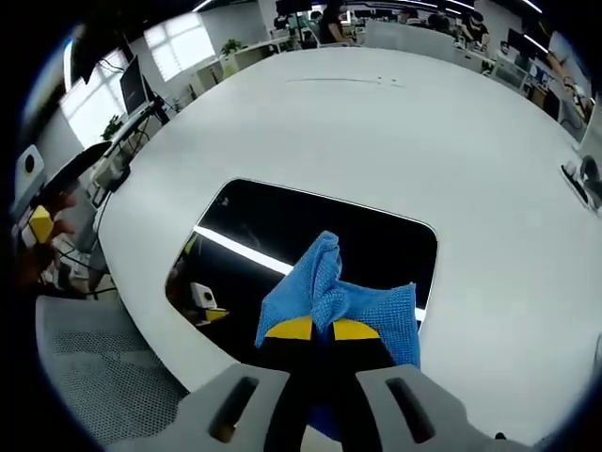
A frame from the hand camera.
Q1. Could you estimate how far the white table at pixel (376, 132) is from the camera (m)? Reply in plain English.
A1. Measured from the camera, the white table at pixel (376, 132) is 0.23 metres away.

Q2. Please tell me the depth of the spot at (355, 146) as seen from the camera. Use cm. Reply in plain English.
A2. In camera coordinates, the spot at (355, 146) has a depth of 22 centimetres.

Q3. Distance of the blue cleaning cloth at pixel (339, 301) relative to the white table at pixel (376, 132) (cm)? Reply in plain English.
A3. The straight-line distance between the white table at pixel (376, 132) and the blue cleaning cloth at pixel (339, 301) is 22 centimetres.

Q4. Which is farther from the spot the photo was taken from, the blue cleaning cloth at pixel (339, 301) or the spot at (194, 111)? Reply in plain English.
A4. From the camera's viewpoint, the farther of the blue cleaning cloth at pixel (339, 301) and the spot at (194, 111) is the spot at (194, 111).

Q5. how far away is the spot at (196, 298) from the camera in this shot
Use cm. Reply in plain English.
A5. Relative to the camera, the spot at (196, 298) sits at a depth of 15 centimetres.

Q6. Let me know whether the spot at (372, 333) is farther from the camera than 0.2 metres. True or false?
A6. false

